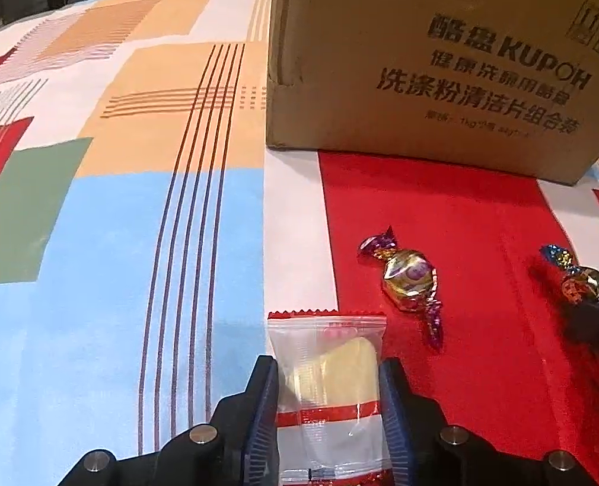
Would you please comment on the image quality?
The image is fairly clear and adequately lit, though a little soft and grainy.
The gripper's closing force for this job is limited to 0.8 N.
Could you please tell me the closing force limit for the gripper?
The closing force limit is 0.8 N.
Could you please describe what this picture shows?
A dark gripper is around a clear packet with red stripes and a pale item inside, above a colorful patterned cloth with shiny wrapped candies and a cardboard box.
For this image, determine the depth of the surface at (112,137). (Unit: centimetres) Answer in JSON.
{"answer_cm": 20.4}
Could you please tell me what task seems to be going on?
The gripper seems to be picking up or placing a small wrapped snack.
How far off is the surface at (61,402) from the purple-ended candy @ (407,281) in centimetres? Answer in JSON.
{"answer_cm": 15.0}
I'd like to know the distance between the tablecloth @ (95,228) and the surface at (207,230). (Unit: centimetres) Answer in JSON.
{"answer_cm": 5.9}
